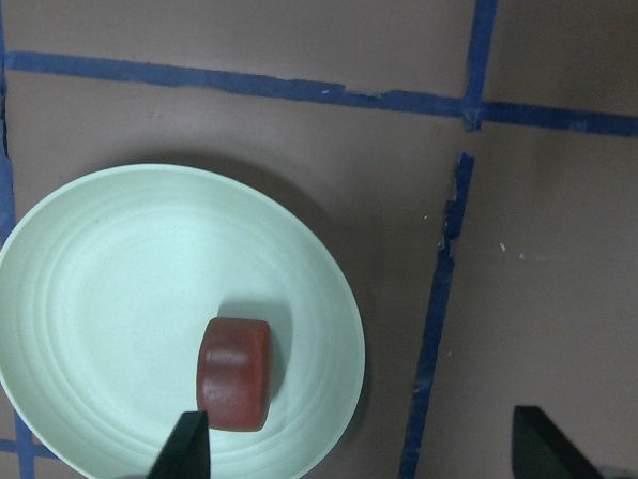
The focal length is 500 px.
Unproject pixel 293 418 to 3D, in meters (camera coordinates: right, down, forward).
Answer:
(-0.015, 0.103, 0.286)

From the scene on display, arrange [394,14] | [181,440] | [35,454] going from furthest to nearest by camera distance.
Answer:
[35,454] → [394,14] → [181,440]

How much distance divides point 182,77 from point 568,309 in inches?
9.23

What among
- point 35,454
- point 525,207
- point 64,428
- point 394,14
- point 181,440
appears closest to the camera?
point 181,440

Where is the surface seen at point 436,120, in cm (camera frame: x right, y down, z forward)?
(5.8, -5.8, 24.5)

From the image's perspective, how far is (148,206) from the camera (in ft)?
0.846

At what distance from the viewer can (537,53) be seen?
234mm

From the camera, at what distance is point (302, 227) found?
0.233 meters

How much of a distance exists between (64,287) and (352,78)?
19.2 centimetres

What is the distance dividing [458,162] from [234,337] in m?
0.142

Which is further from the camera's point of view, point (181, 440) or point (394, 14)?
point (394, 14)

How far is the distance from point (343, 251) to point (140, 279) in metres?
0.112

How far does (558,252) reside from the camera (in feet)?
0.848

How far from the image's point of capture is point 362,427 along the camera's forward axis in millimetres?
294

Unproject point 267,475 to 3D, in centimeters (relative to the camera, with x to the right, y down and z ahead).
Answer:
(-3.0, 13.5, 28.2)

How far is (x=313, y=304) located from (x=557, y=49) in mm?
172

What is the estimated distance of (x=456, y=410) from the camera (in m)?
0.287

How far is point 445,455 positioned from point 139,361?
189mm

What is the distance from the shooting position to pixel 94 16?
9.49 inches

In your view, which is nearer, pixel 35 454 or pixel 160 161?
pixel 160 161

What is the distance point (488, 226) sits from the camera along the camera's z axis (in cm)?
25.7

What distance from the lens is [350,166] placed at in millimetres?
253
